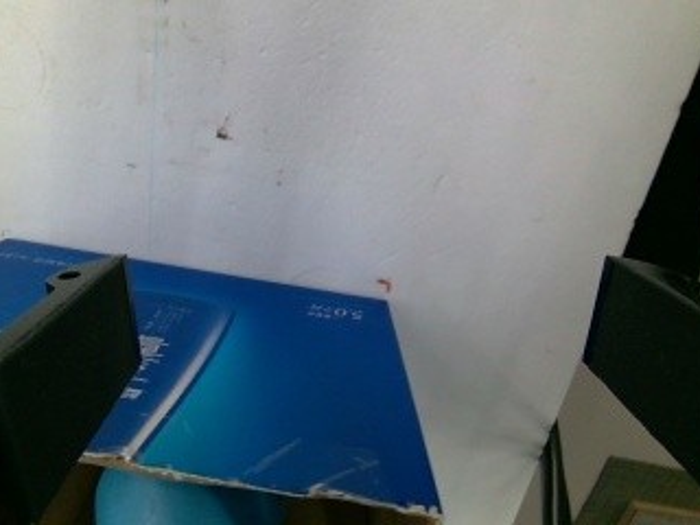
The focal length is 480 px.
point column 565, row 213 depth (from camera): 29.9 cm
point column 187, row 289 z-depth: 26.5 cm
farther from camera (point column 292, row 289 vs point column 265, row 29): point column 292, row 289
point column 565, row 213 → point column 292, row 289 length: 17.5 cm
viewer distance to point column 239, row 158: 27.5 cm
